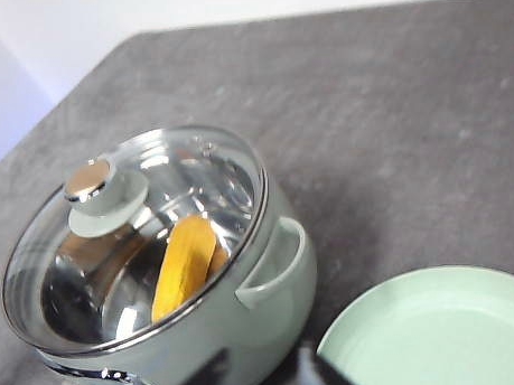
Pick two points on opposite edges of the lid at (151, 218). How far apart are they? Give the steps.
Actual size ≈ 23.6 cm
Edges: (35, 346), (229, 133)
Apparent size = √((229 − 35)² + (346 − 133)²) = 288 px
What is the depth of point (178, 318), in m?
0.340
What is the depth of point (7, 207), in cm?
85.3
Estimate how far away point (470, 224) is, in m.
0.456
